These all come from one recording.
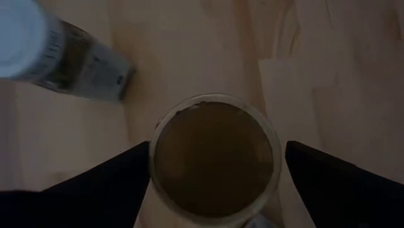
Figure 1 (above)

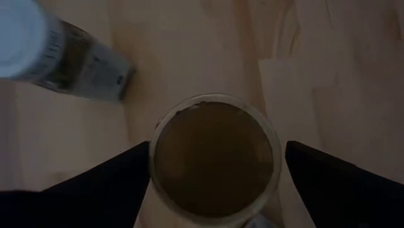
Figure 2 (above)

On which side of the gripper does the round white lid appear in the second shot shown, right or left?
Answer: left
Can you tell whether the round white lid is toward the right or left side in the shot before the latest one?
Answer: left
